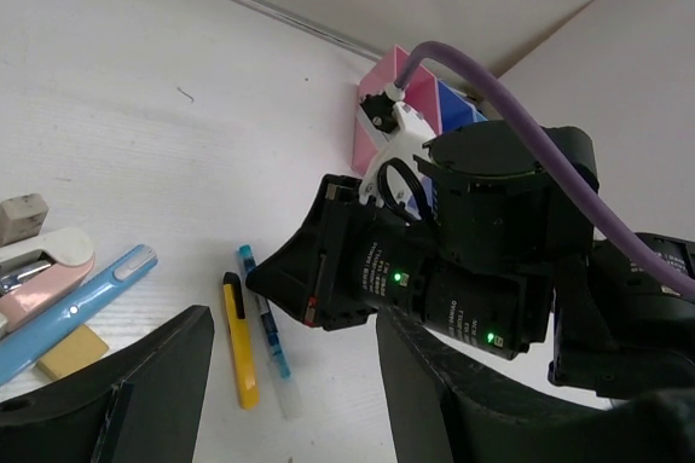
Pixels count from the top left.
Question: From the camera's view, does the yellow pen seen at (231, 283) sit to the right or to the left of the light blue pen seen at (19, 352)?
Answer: right

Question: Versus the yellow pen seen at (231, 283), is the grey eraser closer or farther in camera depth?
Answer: closer

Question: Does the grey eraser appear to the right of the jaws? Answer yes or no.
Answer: No

